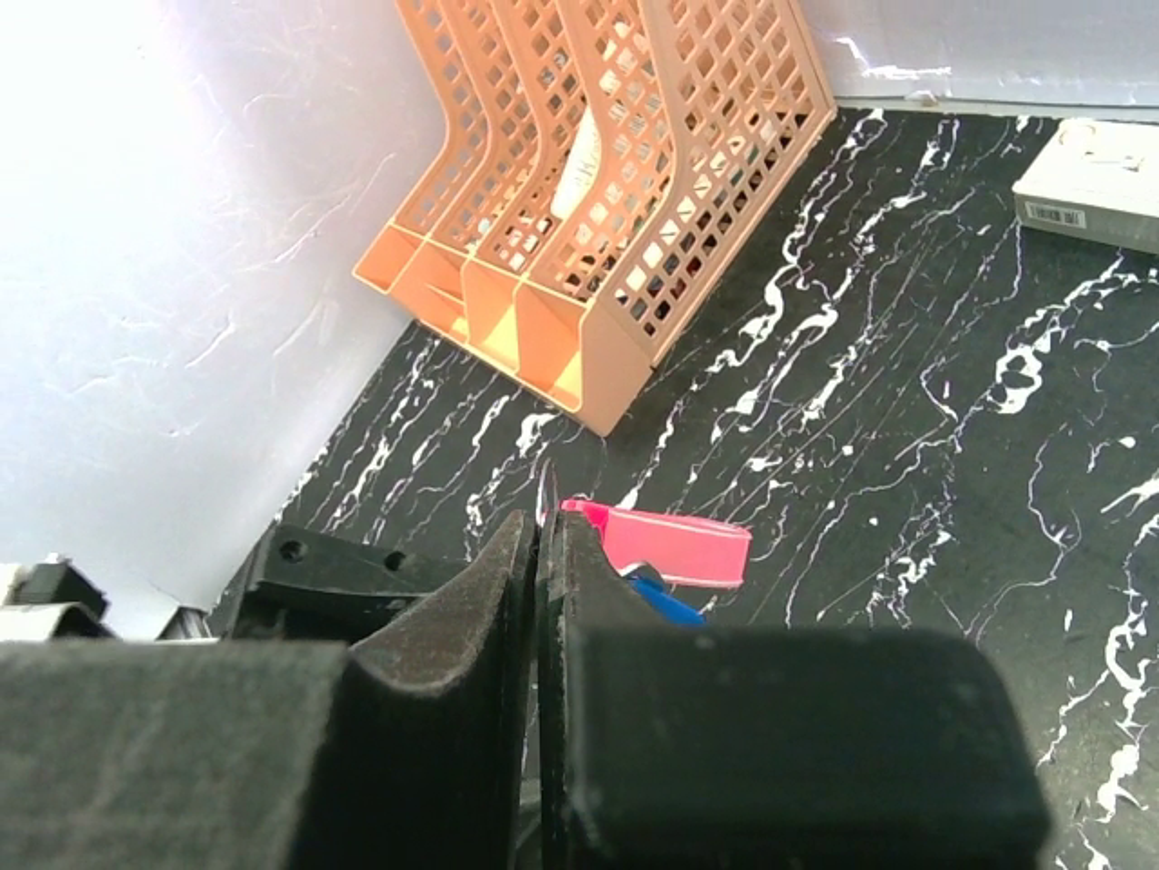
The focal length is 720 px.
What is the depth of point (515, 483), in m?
0.58
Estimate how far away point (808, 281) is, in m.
0.50
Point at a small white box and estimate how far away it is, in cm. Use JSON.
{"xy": [1092, 182], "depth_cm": 38.3}
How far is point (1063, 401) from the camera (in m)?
0.38
